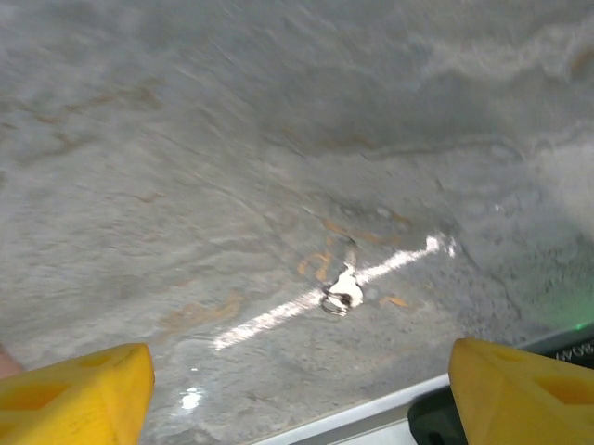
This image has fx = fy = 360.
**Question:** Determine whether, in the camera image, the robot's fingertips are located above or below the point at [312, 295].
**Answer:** Below

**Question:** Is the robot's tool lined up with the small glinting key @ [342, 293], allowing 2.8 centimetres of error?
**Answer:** No

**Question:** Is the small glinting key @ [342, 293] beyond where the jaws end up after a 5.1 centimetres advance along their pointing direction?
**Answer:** Yes

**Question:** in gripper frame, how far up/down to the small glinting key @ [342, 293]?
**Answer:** 3.6 centimetres down

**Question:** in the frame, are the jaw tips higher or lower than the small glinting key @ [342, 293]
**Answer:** Lower

